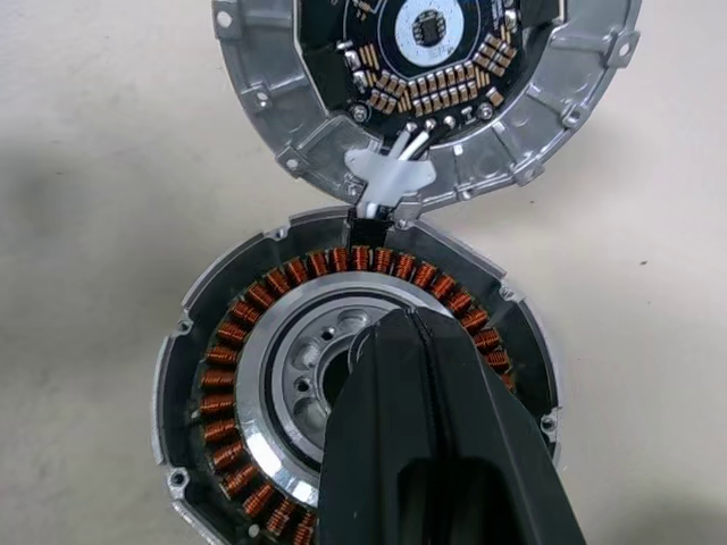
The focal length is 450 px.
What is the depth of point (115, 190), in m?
0.151
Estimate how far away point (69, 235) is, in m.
0.142
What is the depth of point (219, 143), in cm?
16.4
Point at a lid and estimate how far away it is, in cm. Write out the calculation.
Location: (334, 76)
Opposite edges: (245, 109), (592, 109)
Apparent size = 592 - 245 = 347 px
Physical size ≈ 8.3 cm
Depth = focal length × physical size / apparent size = 450 × 8.3 / 347 = 10.8 cm
